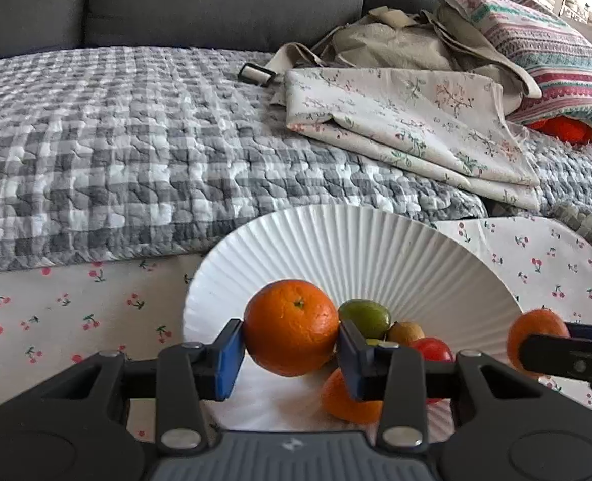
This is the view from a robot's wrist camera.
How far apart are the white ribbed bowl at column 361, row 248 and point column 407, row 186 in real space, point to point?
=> around 0.105 metres
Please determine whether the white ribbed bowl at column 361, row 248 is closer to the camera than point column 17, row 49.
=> yes
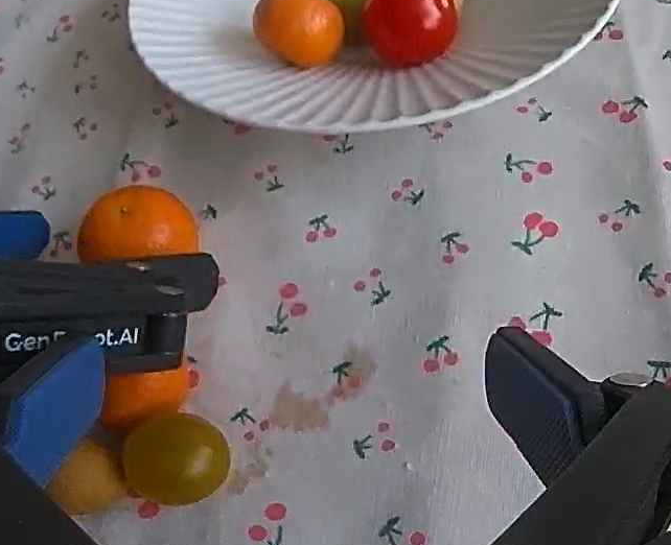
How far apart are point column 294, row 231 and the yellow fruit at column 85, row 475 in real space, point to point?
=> around 0.116 metres
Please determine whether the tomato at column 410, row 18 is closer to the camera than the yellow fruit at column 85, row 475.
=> no
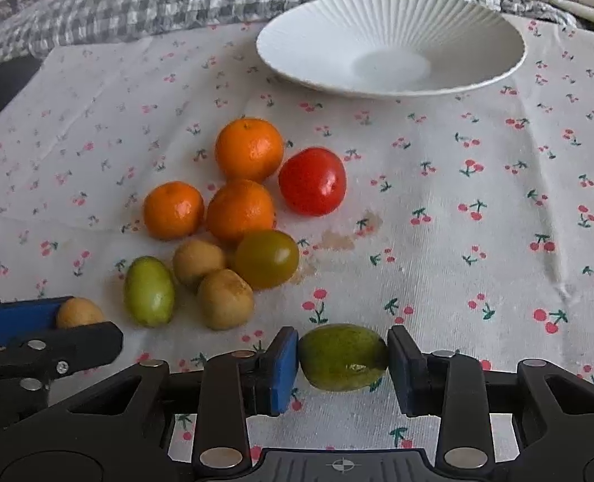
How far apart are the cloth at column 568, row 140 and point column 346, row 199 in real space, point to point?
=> around 0.170 metres
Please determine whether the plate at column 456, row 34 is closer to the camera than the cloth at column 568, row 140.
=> no
